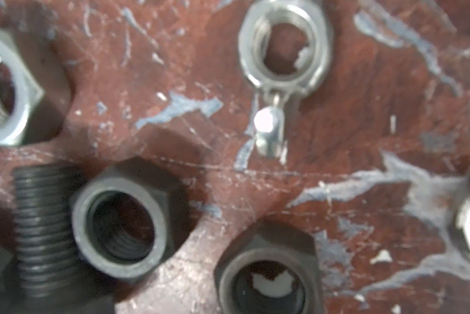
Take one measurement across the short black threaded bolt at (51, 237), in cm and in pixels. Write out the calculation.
Physical size: about 2.7 cm
Edge pixels: (46, 164), (56, 290)
Size in pixels = sqrt((56 - 46)^2 + (290 - 164)^2) = 126 px
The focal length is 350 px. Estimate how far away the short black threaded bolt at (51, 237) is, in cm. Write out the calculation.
Depth = focal length * physical size / size in pixels = 350 * 2.7 / 126 = 7.5 cm
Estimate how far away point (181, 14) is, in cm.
8.0
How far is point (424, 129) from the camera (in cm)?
7.8
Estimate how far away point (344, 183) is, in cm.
8.3
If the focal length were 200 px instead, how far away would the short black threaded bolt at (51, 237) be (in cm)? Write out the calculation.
Depth = focal length * physical size / size in pixels = 200 * 2.7 / 126 = 4.3 cm
